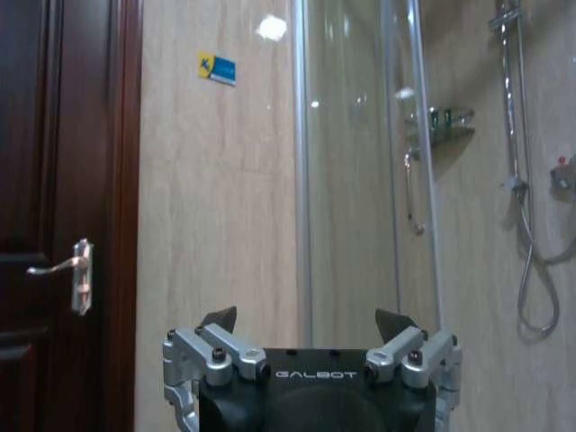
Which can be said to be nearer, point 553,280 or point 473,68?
point 553,280

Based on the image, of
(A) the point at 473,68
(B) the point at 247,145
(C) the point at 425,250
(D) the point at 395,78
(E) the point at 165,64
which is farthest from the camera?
(A) the point at 473,68

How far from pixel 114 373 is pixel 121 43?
2.118ft

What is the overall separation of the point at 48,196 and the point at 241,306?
1.847 ft

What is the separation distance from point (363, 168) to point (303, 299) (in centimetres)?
38.7

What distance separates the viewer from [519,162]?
1237 millimetres

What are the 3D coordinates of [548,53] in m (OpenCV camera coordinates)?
(1.025, -0.491, 1.196)

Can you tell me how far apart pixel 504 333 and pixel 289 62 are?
1230mm

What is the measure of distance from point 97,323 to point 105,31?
2.042 ft

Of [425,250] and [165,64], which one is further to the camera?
[165,64]

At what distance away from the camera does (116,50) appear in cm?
79.1

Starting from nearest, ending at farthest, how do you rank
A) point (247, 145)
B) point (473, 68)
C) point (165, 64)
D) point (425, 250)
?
point (425, 250)
point (165, 64)
point (247, 145)
point (473, 68)

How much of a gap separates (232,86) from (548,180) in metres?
1.247

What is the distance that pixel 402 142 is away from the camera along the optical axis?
75.3cm

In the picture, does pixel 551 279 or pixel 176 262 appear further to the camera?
pixel 551 279

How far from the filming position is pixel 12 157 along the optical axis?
0.731 metres

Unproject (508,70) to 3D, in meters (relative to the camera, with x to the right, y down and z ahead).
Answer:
(0.928, -0.474, 1.283)

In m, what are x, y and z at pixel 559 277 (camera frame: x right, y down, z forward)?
(1.010, 0.179, 1.123)

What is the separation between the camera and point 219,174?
36.22 inches

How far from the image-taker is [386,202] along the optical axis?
77.0 centimetres

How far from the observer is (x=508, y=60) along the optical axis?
1284 mm

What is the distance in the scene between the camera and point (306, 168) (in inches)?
41.81

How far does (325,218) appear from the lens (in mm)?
975
